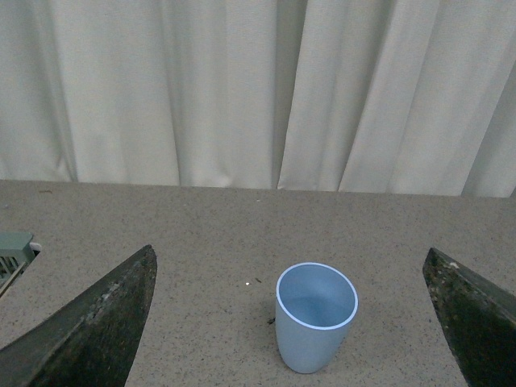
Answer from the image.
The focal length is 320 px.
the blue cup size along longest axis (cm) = 11.5
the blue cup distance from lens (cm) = 37.6
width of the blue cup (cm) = 7.1
